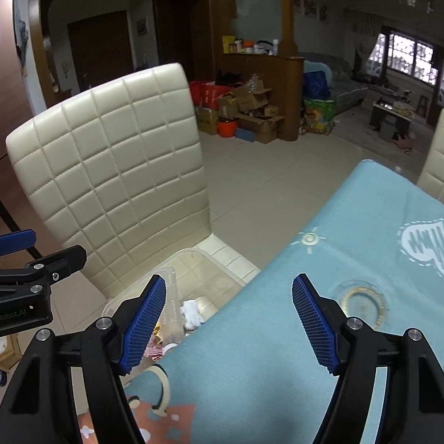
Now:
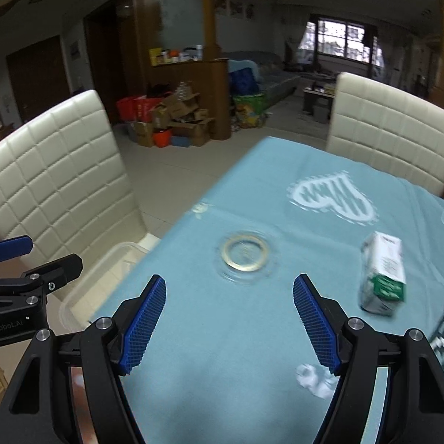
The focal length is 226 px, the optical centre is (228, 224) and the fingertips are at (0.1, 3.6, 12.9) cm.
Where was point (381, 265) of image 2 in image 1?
out of view
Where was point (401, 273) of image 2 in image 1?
out of view
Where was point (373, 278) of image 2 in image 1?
out of view
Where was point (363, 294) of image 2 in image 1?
out of view
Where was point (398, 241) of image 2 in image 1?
out of view
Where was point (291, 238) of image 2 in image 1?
[400, 294]
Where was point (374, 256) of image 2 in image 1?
out of view
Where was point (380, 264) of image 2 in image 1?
out of view
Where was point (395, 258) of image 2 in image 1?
out of view
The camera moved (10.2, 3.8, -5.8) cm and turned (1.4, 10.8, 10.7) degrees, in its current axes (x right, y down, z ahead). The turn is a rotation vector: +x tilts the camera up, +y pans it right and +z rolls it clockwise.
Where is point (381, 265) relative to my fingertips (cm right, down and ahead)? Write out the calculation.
Match in image 1: out of view, so can't triangulate
Estimated depth ~ 21.6 cm
Right of the camera ~ 17.8 cm
Down from the camera ~ 4.8 cm
From the fingertips = (right, down, depth) - fingertips = (17.8, 4.8, 21.6) - (0.1, 3.6, 12.9) = (17.7, 1.2, 8.7) cm
Between the fingers? no
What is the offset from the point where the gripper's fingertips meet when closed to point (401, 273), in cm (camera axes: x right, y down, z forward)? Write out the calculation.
Match in image 1: out of view, so can't triangulate
Estimated depth ~ 20.7 cm
Right of the camera ~ 20.8 cm
Down from the camera ~ 5.9 cm
From the fingertips = (right, down, depth) - fingertips = (20.8, 5.9, 20.7) - (0.1, 3.6, 12.9) = (20.7, 2.3, 7.8) cm
Between the fingers? no
